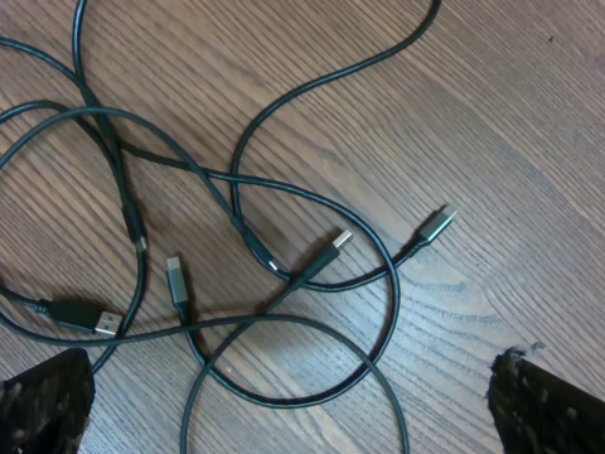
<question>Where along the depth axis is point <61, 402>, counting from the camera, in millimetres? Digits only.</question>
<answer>82</answer>
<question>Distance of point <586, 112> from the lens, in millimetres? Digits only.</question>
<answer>286</answer>
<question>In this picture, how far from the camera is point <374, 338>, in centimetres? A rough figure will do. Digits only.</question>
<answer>26</answer>
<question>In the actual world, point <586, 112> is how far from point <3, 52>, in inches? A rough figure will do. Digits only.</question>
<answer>15</answer>
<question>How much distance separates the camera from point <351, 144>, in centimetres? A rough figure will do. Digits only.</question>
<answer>27</answer>
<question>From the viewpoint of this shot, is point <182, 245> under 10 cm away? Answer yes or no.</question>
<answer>No.</answer>
